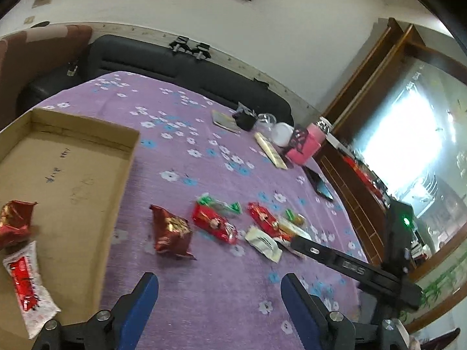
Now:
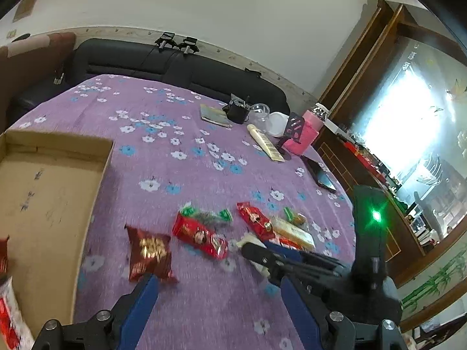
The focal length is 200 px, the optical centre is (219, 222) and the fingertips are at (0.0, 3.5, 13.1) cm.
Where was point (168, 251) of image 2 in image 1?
[189, 230]
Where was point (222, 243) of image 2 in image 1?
[233, 231]
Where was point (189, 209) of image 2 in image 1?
[206, 199]
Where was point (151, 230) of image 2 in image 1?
[172, 213]
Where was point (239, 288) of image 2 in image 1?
[246, 272]
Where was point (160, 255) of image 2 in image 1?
[183, 232]
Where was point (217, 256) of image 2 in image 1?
[229, 241]
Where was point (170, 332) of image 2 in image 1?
[186, 303]
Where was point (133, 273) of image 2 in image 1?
[159, 244]
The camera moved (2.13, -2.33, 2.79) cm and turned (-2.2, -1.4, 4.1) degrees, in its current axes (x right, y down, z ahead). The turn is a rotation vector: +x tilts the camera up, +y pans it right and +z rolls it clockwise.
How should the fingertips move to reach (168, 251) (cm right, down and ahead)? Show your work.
Same point in image 1: (189, 230)
Lens distortion: small
With the camera's turn undone = (189, 230) rotated by (2.2, 1.4, -4.1) degrees = (194, 224)
Shift in y = 224 − 251 = -27 px
Pixels from centre = 224 − 222 = 2 px
Depth = (focal length × move down − pixels from centre × move ahead) ÷ shift = (200 × (-2.33) − 2 × 2.79) ÷ (-27) = (-466 − 5.58) ÷ (-27) = -471.58 ÷ (-27) = 17.5 cm
Right of the camera ≈ -4.7 cm
Down from the camera ≈ 2.7 cm
From the fingertips = (right, down, depth) − fingertips = (-4.7, 2.7, 17.5) − (0.0, 3.5, 13.1) = (-4.7, -0.8, 4.4) cm
Is that point where the fingertips would close? no
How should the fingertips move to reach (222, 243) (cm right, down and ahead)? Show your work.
Same point in image 1: (233, 231)
Lens distortion: small
With the camera's turn undone = (233, 231) rotated by (2.2, 1.4, -4.1) degrees = (238, 222)
Shift in y = 222 − 243 = -21 px
Pixels from centre = 222 − 222 = 0 px
Depth = (focal length × move down − pixels from centre × move ahead) ÷ shift = (200 × (-2.33) − 0 × 2.79) ÷ (-21) = (-466 − 0) ÷ (-21) = -466 ÷ (-21) = 22.2 cm
Right of the camera = (x − centre x) × depth ÷ focal length = (222 − 219) × 22.2 ÷ 200 = 0.3 cm
Down from the camera = (y − centre y) × depth ÷ focal length = (243 − 222) × 22.2 ÷ 200 = 2.3 cm
From the fingertips = (right, down, depth) − fingertips = (0.3, 2.3, 22.2) − (0.0, 3.5, 13.1) = (0.3, -1.2, 9.1) cm
Is that point where the fingertips would close? no
